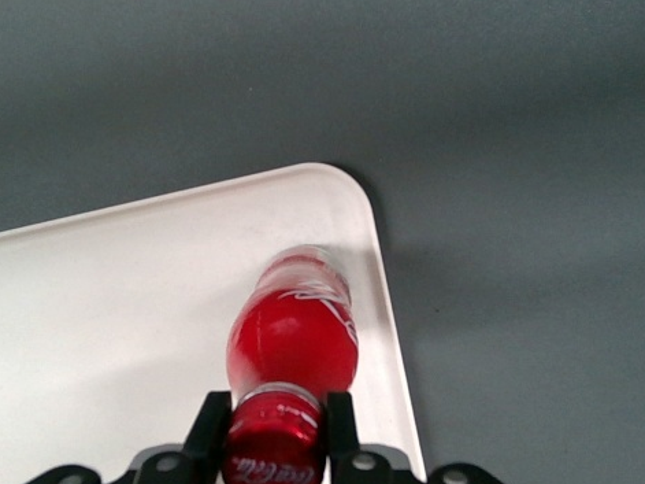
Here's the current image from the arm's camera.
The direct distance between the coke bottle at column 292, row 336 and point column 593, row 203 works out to 20.8 centimeters.
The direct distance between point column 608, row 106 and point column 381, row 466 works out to 26.5 centimeters.
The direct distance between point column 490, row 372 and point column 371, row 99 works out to 17.4 centimeters.
